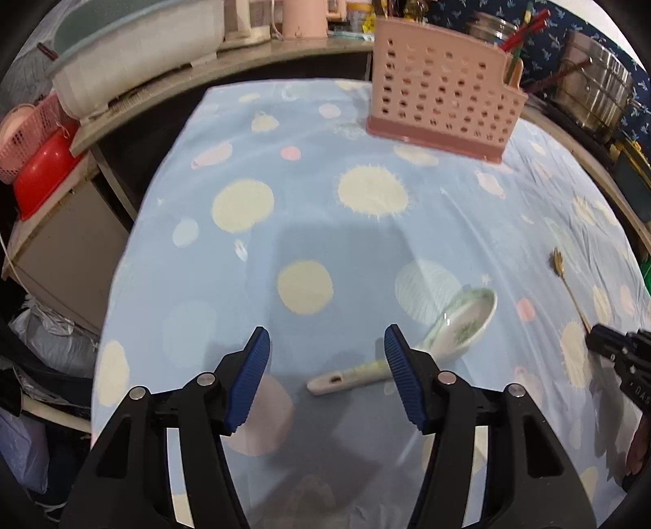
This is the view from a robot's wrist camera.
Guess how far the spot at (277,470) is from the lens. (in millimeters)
The camera is 92 millimeters from the spot at (277,470).
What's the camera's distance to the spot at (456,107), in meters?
It's about 0.207 meters away.
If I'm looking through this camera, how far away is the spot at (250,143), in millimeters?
The depth is 235 millimeters.
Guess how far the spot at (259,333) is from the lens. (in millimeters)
About 109 millimeters.
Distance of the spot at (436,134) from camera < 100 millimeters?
no
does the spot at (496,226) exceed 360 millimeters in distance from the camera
no
